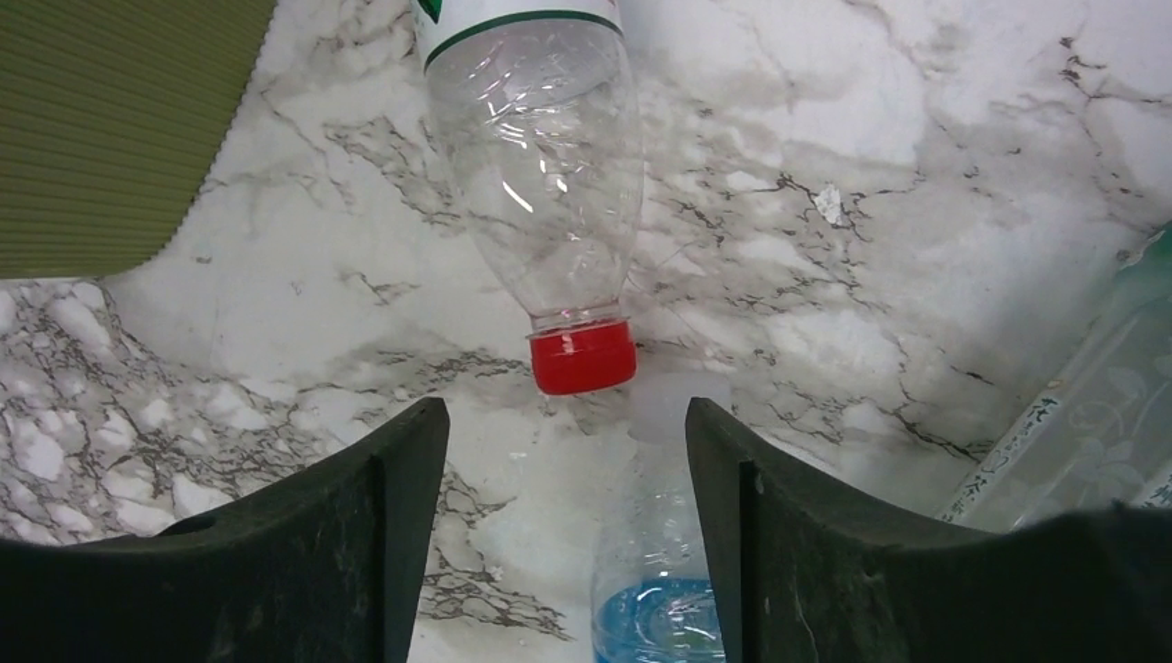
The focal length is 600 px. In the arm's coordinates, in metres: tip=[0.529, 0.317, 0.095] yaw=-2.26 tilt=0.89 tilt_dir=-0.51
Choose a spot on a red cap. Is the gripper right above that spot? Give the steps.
Red cap: at (583, 358)
Going straight down, the gripper lands at: (589, 395)
Error right in the picture: about -0.002 m
Error up in the picture: about 0.012 m
Picture right, in the arm's axes = (cos(yaw), sin(yaw)) = (cos(-2.26), sin(-2.26)) = (-0.636, -0.772)
Picture up, in the arm's axes = (-sin(yaw), cos(yaw)) = (0.772, -0.636)
Move = error right * picture right + error up * picture up = -0.002 * (-0.636, -0.772) + 0.012 * (0.772, -0.636) = (0.011, -0.006) m
New position = tip + move = (0.529, 0.317) + (0.011, -0.006) = (0.540, 0.311) m
Length of the move = sqrt(0.011^2 + (-0.006)^2) = 0.013 m
Lined up (within 0.02 m)? 0.013 < 0.02, so yes
